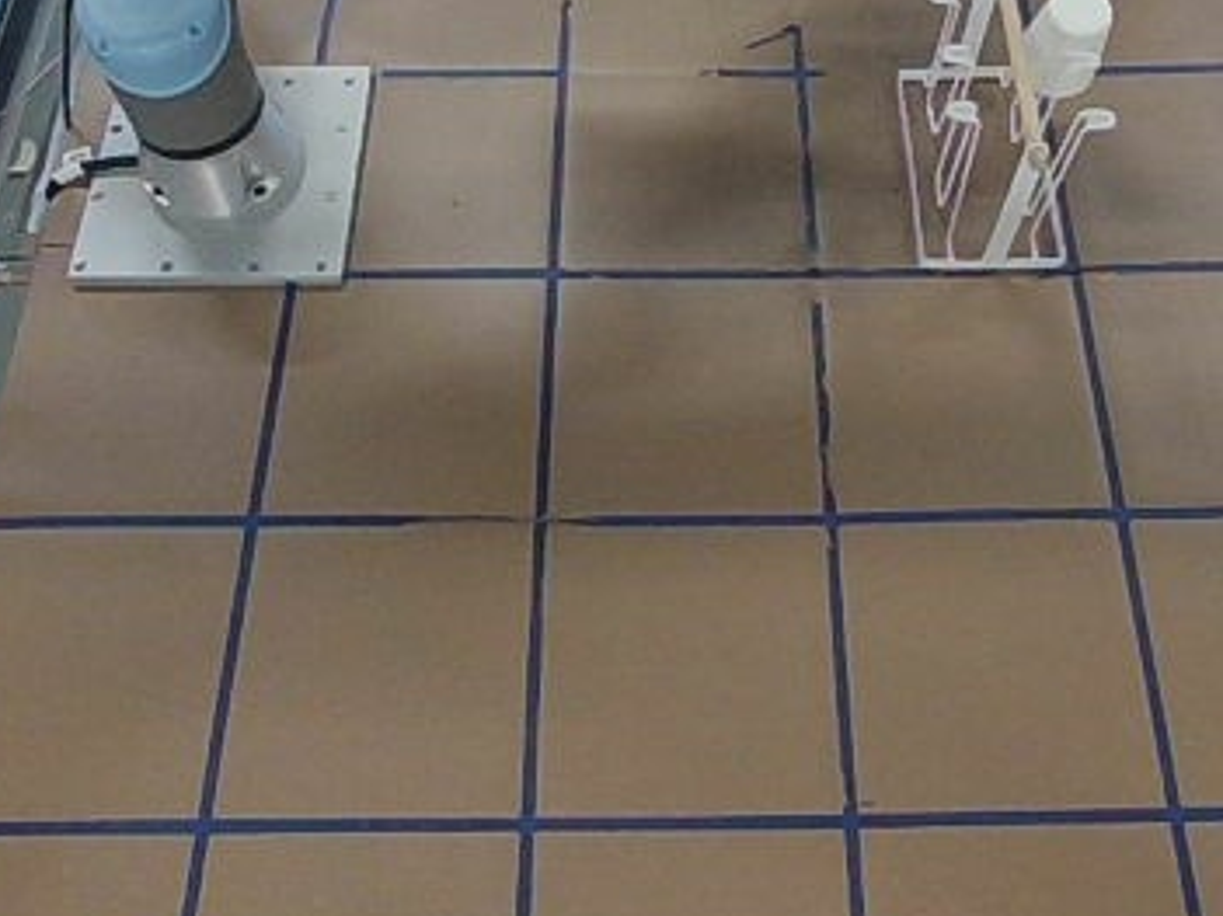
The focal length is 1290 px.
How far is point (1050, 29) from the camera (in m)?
1.137
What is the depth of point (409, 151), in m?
1.255
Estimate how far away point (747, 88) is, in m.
1.290
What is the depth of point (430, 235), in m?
1.207
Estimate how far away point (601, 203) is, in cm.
121.8
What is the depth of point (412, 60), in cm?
130.7
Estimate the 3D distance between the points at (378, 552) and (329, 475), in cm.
8.4
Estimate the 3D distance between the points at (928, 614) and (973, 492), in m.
0.114
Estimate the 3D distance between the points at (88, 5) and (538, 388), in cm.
47.6
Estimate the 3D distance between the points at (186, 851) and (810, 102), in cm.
85.1
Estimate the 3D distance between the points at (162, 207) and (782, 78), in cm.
60.9
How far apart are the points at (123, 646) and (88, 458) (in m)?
0.174
